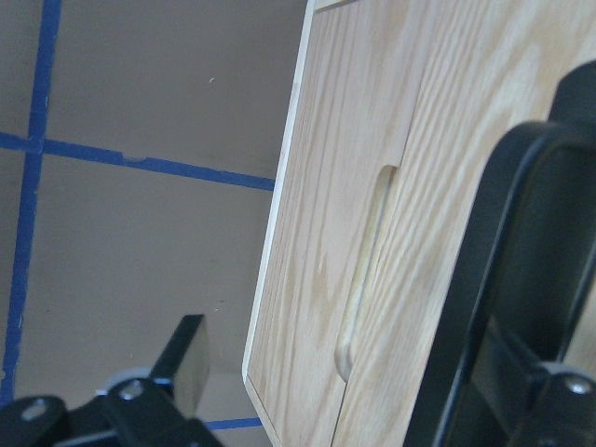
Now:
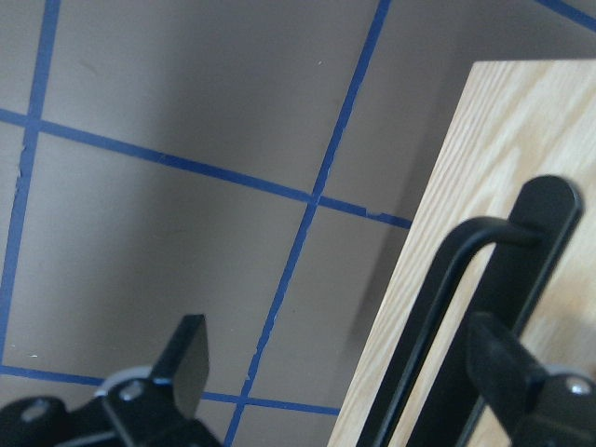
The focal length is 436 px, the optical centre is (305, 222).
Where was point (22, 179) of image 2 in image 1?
out of view
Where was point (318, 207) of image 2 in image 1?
[45, 156]
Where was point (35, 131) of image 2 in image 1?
out of view
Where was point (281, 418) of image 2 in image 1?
out of view
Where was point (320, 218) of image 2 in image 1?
[52, 171]
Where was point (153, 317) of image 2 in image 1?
out of view
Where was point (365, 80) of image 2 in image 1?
out of view
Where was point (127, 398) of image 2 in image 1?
on the gripper
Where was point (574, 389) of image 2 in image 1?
on the gripper
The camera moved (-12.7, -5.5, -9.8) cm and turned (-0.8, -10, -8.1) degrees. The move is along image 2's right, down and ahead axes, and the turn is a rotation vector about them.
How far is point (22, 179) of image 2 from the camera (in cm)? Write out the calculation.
In image 1: out of view, so can't triangulate
Depth by eye ~ 35.6 cm
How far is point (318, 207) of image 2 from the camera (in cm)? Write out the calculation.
In image 1: (45, 156)
Lens distortion: small
With the camera's turn undone = (45, 156) rotated by (0.8, 10, 8.1) degrees = (150, 127)
Parallax in x = 150 - 318 = -168 px
Pixels from centre = 150 - 305 = -155 px
Depth = (focal length * move right - pixels from centre * move ahead) / parallax = (436 * (-12.7) - (-155) * (-9.8)) / (-168) = (-5537.2 - 1519) / (-168) = -7056.2 / (-168) = 42.0 cm
